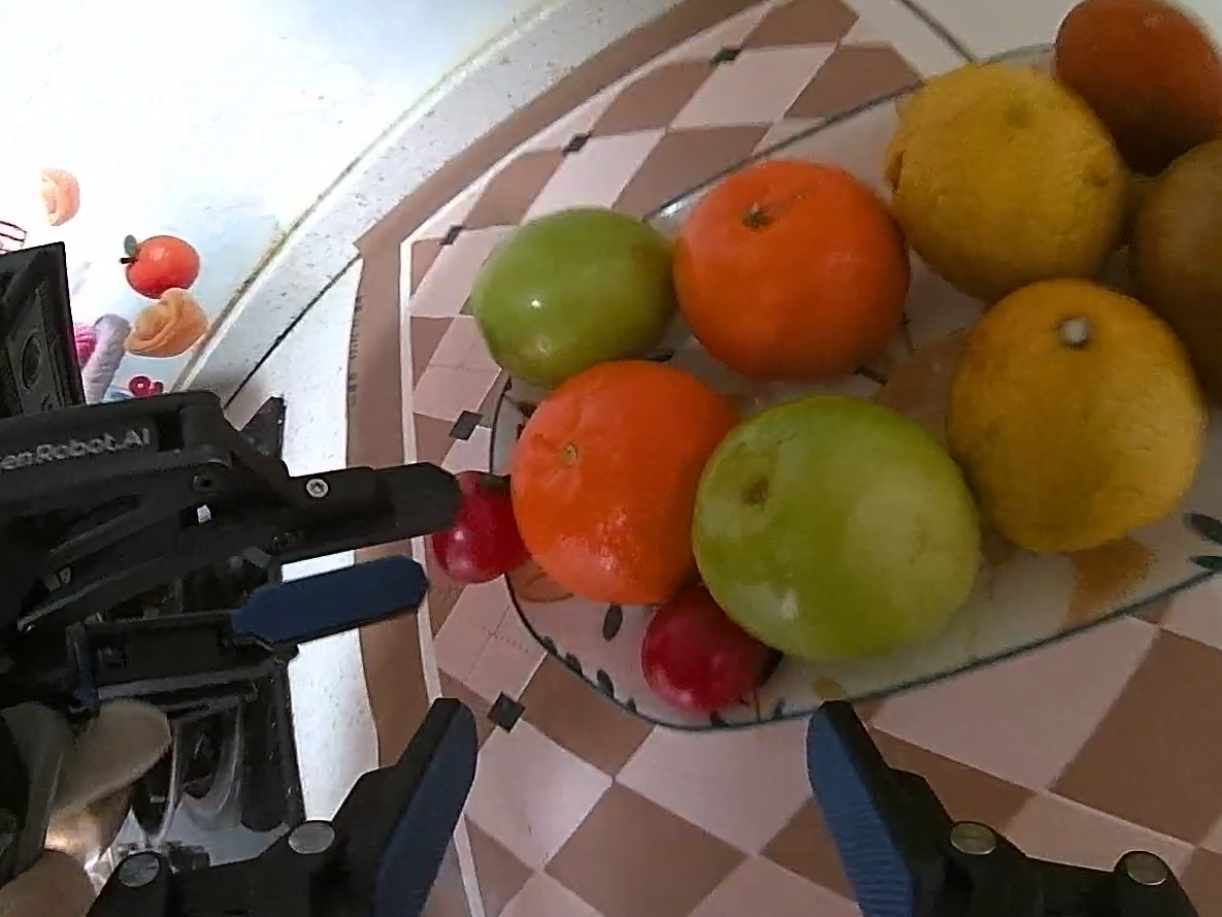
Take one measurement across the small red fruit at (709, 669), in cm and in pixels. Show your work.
Physical span ≈ 3.0 cm
Endpoints: (653, 616), (744, 701)
Apparent span = sqrt((744 - 653)^2 + (701 - 616)^2) = 125 px
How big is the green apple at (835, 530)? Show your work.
Physical span ≈ 5.1 cm
Endpoints: (792, 400), (877, 655)
Apparent span = sqrt((877 - 792)^2 + (655 - 400)^2) = 269 px
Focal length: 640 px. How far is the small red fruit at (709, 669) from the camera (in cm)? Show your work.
Depth = focal length * physical span / apparent span = 640 * 3.0 / 125 = 15.4 cm
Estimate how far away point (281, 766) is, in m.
0.300
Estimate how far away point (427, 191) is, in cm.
31.3
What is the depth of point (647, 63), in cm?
24.0
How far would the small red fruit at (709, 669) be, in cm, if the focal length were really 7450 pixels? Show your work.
Depth = focal length * physical span / apparent span = 7450 * 3.0 / 125 = 178.8 cm
